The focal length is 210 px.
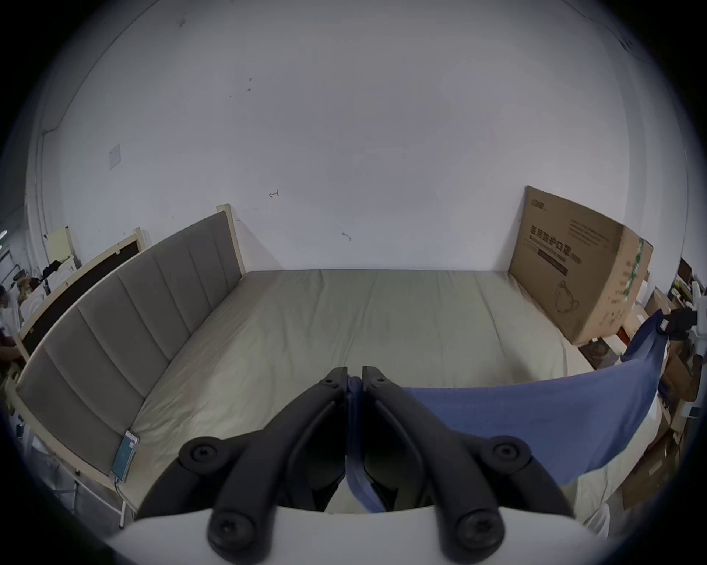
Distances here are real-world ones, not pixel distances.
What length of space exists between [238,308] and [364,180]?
0.756m

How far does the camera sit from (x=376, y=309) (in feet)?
2.470

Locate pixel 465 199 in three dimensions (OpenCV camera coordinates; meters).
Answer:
(0.522, -0.394, 0.841)

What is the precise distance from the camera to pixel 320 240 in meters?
0.978

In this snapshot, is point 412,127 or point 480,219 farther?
point 480,219

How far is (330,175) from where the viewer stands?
82.7 centimetres

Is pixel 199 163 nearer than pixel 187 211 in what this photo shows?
Yes

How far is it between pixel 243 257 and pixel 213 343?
1.878 feet

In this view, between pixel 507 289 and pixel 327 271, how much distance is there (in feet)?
2.922

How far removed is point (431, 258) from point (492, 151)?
2.040 feet

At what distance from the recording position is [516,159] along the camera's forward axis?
69.9cm

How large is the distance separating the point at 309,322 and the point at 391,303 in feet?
1.009

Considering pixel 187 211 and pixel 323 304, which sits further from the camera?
pixel 187 211

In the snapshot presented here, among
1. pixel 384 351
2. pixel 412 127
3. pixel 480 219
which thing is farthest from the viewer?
pixel 480 219

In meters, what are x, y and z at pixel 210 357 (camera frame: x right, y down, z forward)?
(-0.459, 0.236, 0.543)

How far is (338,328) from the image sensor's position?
66.7 centimetres

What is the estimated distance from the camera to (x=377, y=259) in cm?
101.2

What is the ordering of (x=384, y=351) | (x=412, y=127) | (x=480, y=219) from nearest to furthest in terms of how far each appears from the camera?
(x=384, y=351), (x=412, y=127), (x=480, y=219)

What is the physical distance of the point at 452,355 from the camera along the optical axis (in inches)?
21.50

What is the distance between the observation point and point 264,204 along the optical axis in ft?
2.938

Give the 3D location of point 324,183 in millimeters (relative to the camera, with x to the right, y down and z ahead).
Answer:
(-125, -439, 845)

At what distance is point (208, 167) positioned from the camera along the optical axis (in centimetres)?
78.7

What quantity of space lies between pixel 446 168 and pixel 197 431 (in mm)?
1259
